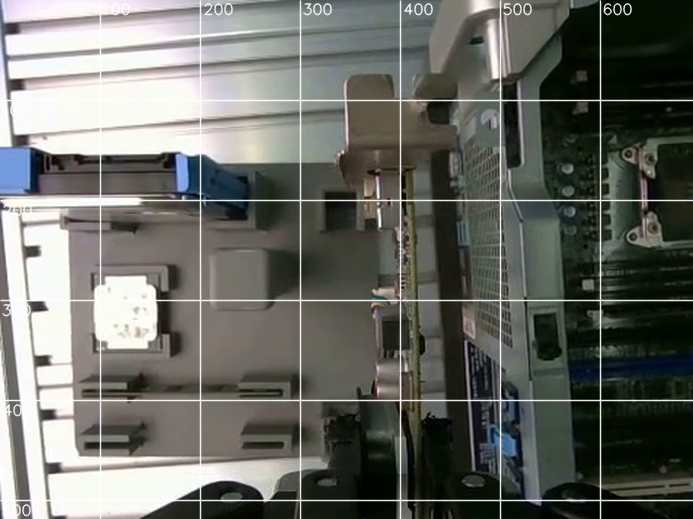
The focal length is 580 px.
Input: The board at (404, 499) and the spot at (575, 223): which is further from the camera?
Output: spot at (575, 223)
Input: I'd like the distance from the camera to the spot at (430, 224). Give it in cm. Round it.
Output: 41
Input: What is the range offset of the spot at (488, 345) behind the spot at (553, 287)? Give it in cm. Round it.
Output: 8
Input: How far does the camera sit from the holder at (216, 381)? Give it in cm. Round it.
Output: 41
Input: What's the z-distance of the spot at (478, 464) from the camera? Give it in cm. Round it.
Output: 39
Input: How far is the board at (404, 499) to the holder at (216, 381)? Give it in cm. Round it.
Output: 30
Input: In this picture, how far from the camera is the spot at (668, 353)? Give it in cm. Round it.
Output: 38
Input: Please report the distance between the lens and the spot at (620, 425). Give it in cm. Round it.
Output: 39
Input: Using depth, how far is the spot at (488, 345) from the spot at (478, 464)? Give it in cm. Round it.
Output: 12
